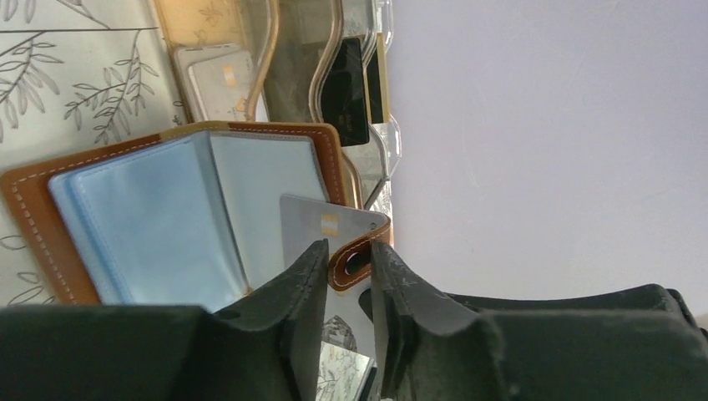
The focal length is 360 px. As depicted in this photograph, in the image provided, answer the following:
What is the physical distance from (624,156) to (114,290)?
664 millimetres

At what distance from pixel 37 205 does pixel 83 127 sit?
0.112 feet

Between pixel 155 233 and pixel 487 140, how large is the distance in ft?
1.81

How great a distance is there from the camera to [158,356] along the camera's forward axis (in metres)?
0.03

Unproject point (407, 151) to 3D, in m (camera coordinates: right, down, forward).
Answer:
(0.092, -0.094, 0.644)

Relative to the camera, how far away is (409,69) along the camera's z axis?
600mm

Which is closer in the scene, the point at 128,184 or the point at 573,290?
the point at 128,184

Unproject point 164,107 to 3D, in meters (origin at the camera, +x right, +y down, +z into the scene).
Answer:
(-0.092, -0.047, 0.171)

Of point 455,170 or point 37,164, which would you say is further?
point 455,170

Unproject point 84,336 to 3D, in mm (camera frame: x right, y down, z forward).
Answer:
(-24, 12, 31)

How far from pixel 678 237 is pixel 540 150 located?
252 millimetres

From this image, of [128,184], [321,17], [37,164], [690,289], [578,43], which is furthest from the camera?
[690,289]

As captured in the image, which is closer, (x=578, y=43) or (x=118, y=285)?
(x=118, y=285)

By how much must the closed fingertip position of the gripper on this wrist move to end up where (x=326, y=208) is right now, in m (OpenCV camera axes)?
(-0.011, -0.017, 0.009)

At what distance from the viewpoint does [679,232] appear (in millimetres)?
559

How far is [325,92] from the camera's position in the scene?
29.0cm

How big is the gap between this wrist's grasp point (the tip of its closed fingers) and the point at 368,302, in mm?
34

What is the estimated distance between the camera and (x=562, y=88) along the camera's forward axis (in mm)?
547

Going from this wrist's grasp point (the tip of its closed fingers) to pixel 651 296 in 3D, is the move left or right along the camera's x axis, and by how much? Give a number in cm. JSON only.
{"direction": "right", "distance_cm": 11.5}

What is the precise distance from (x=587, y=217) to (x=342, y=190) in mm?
588

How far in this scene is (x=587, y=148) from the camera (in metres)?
0.56

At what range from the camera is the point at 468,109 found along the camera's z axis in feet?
1.95

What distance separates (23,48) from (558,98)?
0.62 meters

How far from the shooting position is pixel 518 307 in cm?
14.8

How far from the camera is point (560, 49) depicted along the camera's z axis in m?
0.53

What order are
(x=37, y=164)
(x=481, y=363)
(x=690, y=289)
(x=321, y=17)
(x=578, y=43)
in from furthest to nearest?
(x=690, y=289) > (x=578, y=43) > (x=321, y=17) > (x=37, y=164) > (x=481, y=363)

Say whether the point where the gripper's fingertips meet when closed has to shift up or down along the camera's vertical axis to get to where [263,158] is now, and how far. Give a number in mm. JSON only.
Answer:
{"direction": "up", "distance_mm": 40}
